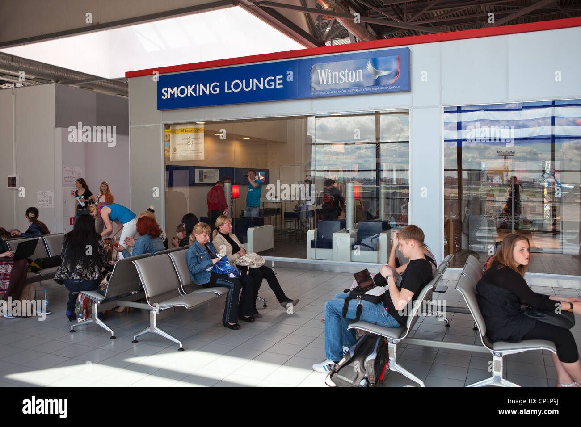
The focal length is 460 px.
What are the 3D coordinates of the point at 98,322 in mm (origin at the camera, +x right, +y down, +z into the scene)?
(-2175, 1235, 5234)

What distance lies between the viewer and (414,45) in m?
8.05

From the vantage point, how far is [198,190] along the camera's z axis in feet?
33.2

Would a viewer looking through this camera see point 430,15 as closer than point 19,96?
No

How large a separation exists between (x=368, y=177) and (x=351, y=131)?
93 cm

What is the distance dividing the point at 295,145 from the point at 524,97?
409 centimetres

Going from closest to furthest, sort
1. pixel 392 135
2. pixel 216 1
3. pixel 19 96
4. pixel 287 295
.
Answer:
pixel 287 295 < pixel 392 135 < pixel 216 1 < pixel 19 96

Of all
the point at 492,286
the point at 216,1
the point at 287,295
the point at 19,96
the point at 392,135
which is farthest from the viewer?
the point at 19,96

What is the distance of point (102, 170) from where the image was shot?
13.5m

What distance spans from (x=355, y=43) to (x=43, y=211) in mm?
9287

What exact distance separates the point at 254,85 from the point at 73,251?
203 inches

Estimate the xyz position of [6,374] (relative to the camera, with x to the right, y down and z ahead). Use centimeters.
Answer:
(-246, 140, 401)

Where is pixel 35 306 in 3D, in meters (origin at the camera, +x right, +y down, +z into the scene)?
(-3.42, 1.25, 6.22)

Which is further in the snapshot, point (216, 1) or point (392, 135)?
point (216, 1)

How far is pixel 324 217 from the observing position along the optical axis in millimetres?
9133

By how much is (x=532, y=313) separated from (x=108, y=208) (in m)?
6.27

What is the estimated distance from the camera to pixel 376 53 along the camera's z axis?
8.27m

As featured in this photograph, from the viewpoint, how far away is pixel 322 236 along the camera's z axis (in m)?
9.20

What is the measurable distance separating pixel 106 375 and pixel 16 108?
11465mm

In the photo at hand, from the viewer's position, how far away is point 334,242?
359 inches

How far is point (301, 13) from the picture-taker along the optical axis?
41.6 feet

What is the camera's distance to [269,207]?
9578mm

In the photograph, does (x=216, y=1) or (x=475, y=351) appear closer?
(x=475, y=351)
